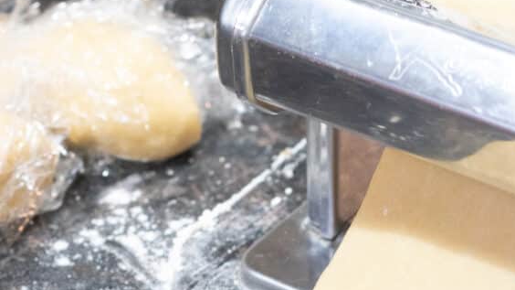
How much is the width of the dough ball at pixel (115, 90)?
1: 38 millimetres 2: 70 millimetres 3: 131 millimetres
2

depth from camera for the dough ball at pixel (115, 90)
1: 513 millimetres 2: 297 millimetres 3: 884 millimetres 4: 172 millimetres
3

